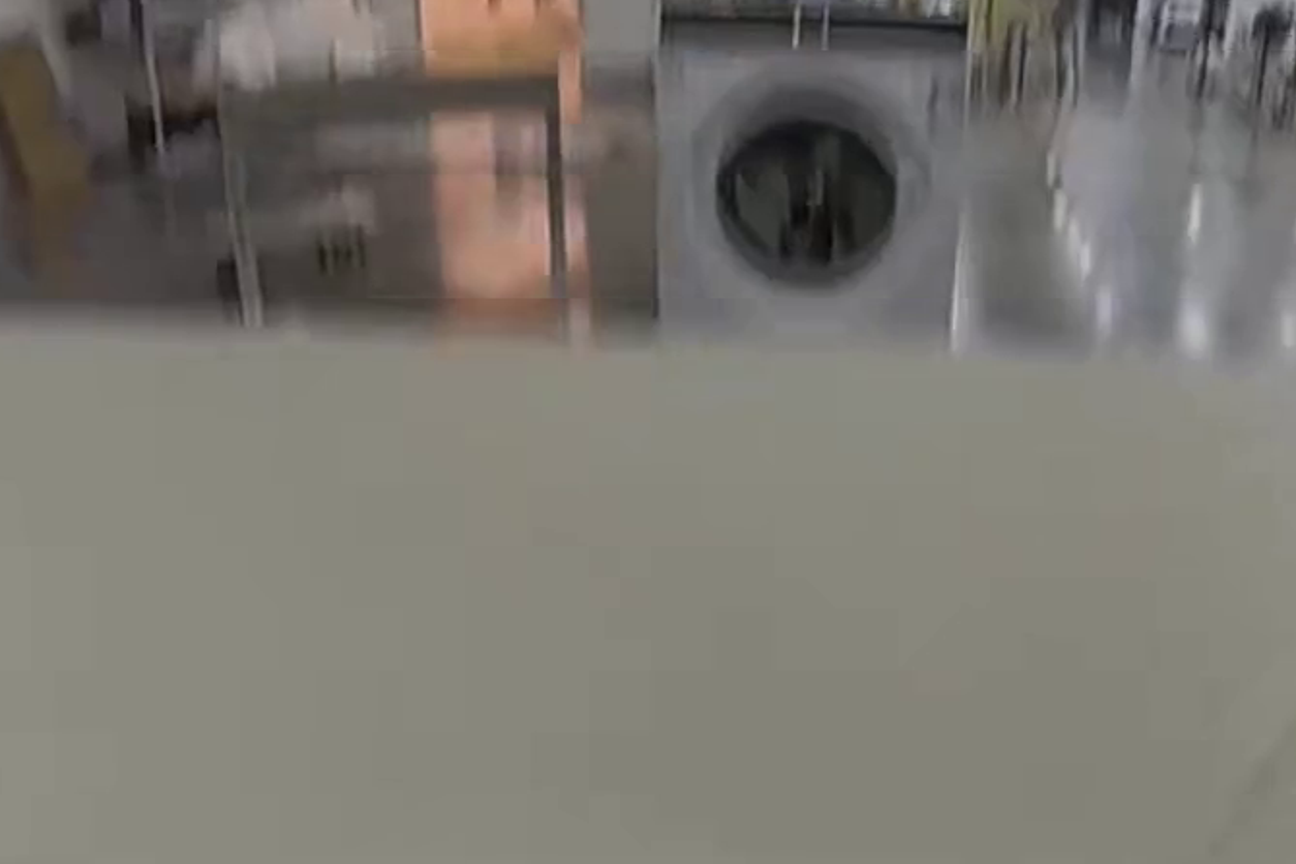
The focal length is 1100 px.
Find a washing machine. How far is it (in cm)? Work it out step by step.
Location: (806, 128)
Opposite edges: (658, 167), (962, 170)
Span in the image = sqrt((962 - 658)^2 + (170 - 167)^2) = 304 px
True span: about 58.7 cm
Distance from the camera = focal length * true span / span in the image = 1100 * 58.7 / 304 = 212.4 cm
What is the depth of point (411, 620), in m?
0.621
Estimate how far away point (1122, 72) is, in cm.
746.5
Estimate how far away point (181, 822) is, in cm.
46.9
